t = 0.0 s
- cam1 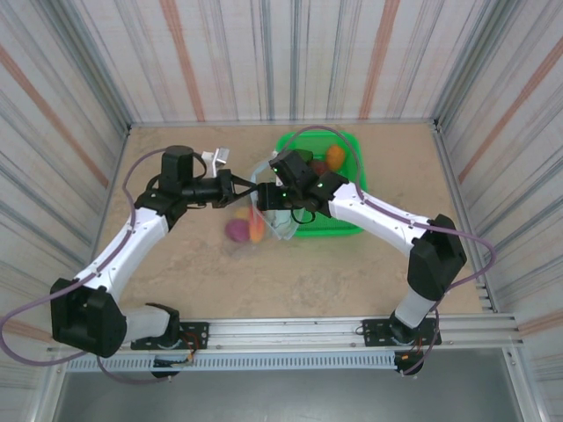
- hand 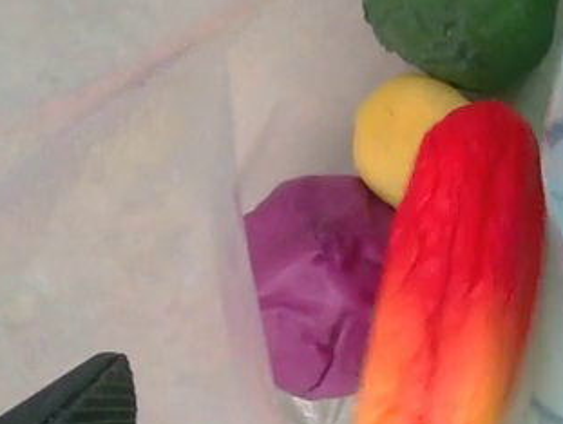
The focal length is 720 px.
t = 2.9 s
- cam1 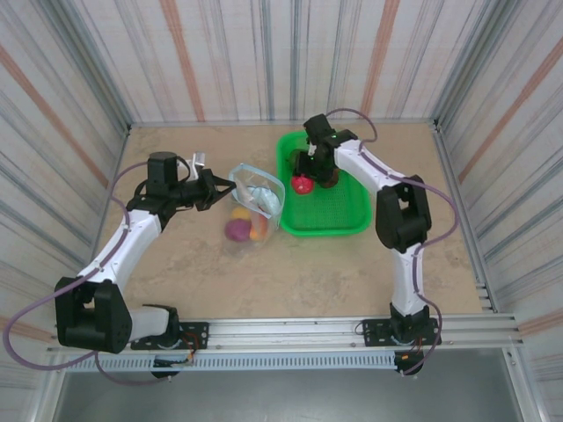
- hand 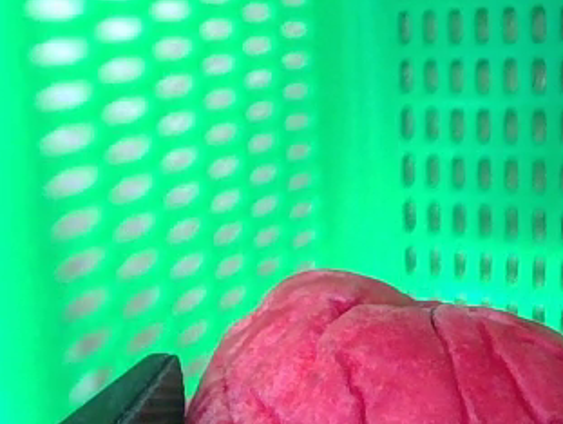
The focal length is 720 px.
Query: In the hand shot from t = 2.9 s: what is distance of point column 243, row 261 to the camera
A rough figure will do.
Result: 6 in
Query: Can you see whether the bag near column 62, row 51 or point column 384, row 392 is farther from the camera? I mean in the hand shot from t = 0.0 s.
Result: The bag near column 62, row 51
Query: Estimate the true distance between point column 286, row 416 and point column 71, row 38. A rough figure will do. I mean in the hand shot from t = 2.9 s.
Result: 3 in
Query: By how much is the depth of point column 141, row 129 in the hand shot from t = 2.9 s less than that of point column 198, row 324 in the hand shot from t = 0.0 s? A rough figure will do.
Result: 8 in
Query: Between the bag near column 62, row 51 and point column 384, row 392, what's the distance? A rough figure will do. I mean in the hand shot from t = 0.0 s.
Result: 12 in
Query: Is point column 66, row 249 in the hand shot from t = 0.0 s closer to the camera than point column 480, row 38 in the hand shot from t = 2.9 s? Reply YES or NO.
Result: NO
